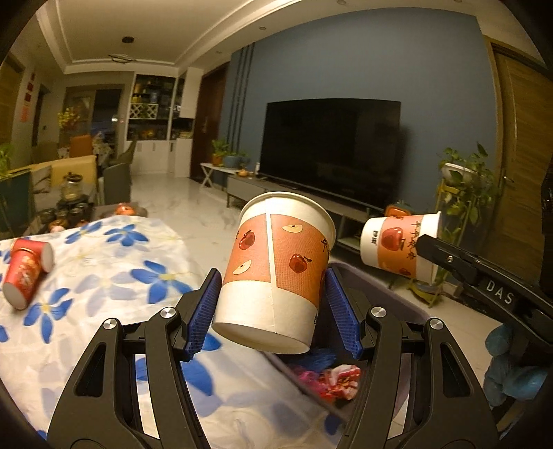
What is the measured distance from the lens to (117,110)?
322.6 centimetres

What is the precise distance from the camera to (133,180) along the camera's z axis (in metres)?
3.527

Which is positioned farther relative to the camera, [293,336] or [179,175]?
[179,175]

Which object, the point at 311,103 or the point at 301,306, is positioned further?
the point at 311,103

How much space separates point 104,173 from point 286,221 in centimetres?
210.5

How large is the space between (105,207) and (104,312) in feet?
3.015

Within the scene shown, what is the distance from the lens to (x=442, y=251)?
0.119m

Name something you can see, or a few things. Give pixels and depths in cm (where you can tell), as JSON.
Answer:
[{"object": "grey bin", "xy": [408, 311], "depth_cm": 27.4}, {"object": "red cup", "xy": [25, 273]}, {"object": "white paper cup", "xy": [277, 273], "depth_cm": 9.4}]

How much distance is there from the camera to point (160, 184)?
129.80 inches

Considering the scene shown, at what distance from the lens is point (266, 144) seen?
219.9cm

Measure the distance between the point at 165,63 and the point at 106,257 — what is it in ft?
17.214

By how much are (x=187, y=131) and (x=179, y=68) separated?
1.648 metres

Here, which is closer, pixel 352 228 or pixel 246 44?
pixel 352 228

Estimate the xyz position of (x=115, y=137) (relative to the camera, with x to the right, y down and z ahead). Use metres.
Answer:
(-3.564, -1.855, 3.438)

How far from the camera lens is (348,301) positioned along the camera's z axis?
8.3 cm

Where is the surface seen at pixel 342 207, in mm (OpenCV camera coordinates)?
(515, -104, 1566)

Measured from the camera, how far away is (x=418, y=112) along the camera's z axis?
118.1 cm

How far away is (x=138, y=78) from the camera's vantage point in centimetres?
320.2
